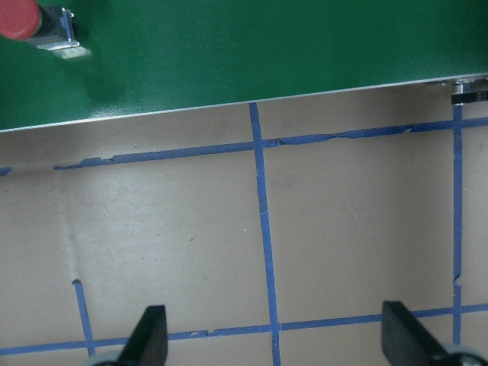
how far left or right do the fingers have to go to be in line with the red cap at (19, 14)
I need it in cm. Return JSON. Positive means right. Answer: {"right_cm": -19}
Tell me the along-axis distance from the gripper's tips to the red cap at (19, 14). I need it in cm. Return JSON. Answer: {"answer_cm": 13}
